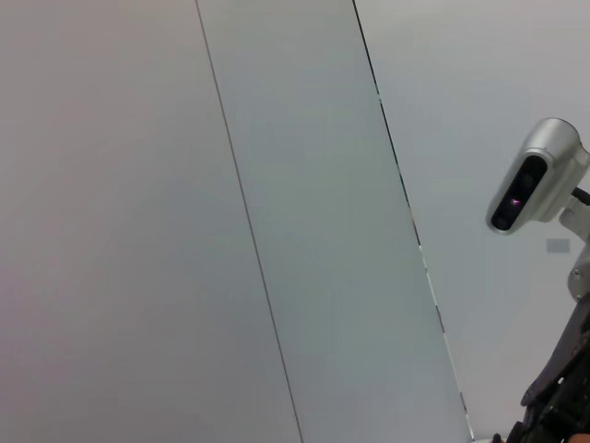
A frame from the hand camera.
farther target (the surface at (115, 233), the surface at (318, 39)): the surface at (318, 39)
closer one (the surface at (272, 341), the surface at (477, 28)): the surface at (272, 341)
the surface at (331, 139) depth (from camera): 77 centimetres
the surface at (22, 325) camera range: 38 centimetres
measured distance the surface at (318, 39) to the surface at (115, 233): 48 centimetres
the surface at (477, 28) ↔ the surface at (22, 325) distance: 70 centimetres
distance between the surface at (331, 139) and the surface at (173, 176): 31 centimetres
